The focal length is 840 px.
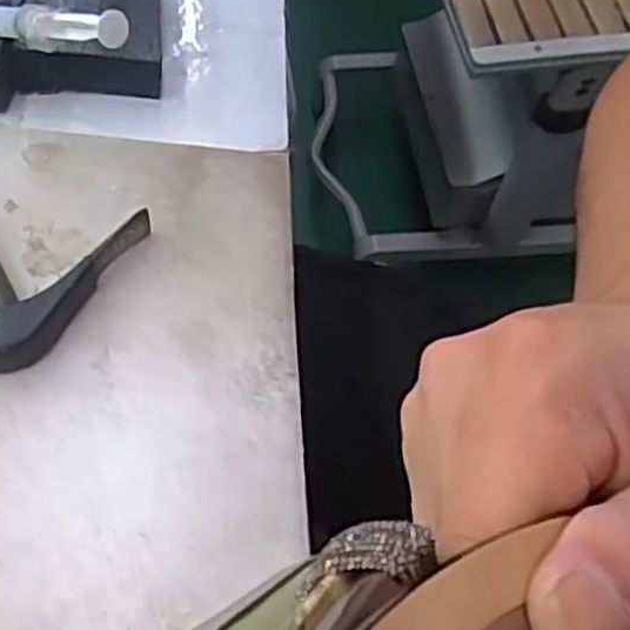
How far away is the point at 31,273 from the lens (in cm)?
42.4

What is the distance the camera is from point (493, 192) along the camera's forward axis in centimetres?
117.2

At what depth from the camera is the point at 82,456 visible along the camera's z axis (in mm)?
383

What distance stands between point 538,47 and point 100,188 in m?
0.614

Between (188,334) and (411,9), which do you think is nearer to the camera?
(188,334)

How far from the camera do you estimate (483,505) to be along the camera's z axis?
187 mm

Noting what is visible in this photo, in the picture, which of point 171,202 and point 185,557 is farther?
point 171,202

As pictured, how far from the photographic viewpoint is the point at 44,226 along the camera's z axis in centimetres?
43.6

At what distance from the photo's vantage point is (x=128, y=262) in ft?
1.423

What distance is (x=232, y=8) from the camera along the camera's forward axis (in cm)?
52.4

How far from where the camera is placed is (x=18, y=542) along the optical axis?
363 mm

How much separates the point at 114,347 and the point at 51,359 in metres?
0.032

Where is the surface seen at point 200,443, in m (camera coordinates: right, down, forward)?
(-0.055, 0.059, 0.394)

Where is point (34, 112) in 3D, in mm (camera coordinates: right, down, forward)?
(-167, -121, 472)

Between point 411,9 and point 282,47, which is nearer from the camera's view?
point 282,47

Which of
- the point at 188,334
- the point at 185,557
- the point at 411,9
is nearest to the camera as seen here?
the point at 185,557

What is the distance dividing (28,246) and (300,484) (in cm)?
18.7

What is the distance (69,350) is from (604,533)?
0.929 ft

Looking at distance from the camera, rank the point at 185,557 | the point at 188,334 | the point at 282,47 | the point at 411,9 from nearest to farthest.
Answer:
the point at 185,557, the point at 188,334, the point at 282,47, the point at 411,9

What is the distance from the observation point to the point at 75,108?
1.576 feet

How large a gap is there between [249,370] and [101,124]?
180 mm

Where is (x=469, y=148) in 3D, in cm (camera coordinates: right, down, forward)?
(20.9, -23.9, 123.4)

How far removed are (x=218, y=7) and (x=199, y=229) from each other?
16.5 cm
